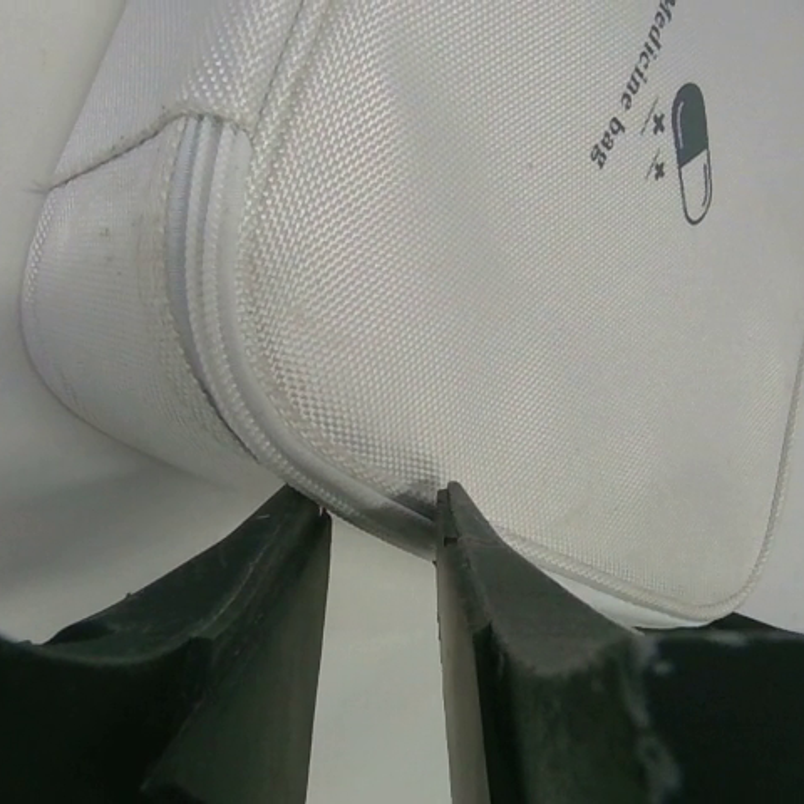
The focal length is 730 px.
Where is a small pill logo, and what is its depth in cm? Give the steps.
Location: (689, 108)
Opposite edges: (686, 84), (698, 221)
Size in pixels = √((698 − 686)² + (221 − 84)²) = 138 px
Real size ≈ 3.8 cm
Distance = focal length × real size ÷ size in pixels = 730 × 3.8 ÷ 138 = 20.1 cm
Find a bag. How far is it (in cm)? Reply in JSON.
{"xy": [432, 243], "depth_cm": 14.2}
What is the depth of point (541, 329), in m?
0.168
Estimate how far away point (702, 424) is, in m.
0.219
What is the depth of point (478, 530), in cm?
11.2
